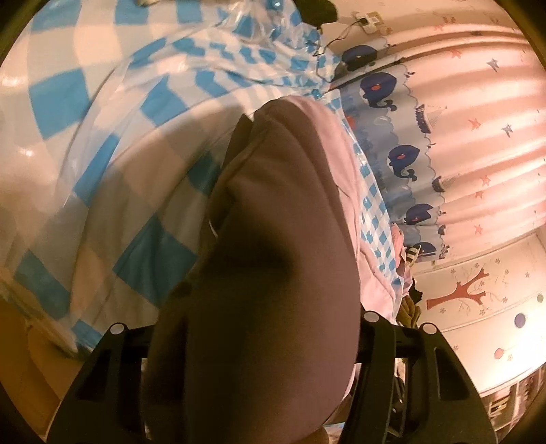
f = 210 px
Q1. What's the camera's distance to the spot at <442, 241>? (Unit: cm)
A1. 129.7cm.

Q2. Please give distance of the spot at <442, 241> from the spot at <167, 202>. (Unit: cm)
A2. 188.4cm

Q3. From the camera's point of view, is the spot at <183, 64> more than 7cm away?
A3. Yep.

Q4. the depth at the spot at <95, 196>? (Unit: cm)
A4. Looks like 9.9cm.

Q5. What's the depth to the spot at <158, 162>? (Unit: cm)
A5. The camera is 14.5cm from the spot at <158, 162>.

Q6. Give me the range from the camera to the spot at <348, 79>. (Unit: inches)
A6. The spot at <348, 79> sits about 31.7in away.

